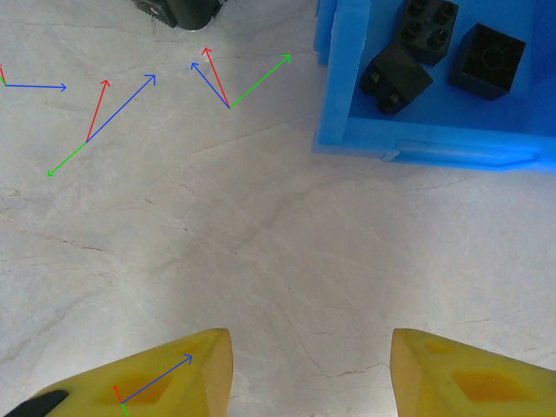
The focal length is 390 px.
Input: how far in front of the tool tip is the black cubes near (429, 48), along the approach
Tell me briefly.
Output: The black cubes near (429, 48): 17.4 cm.
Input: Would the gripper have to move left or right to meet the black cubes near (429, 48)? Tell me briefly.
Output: My answer: right.
